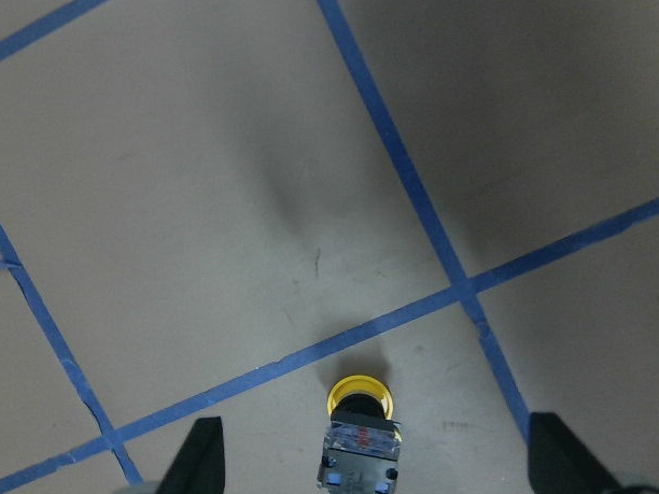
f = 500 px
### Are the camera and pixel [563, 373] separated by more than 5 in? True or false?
True.

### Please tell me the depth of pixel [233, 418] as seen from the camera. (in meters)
Pixel [233, 418] sits about 0.310 m away.

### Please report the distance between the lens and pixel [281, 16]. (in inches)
Maybe 10.7 in.

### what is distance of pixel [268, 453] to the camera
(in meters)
Looks like 0.313 m.

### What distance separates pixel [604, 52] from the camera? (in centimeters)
Pixel [604, 52] sits about 26.2 cm away.

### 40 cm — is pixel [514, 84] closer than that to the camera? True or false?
True.

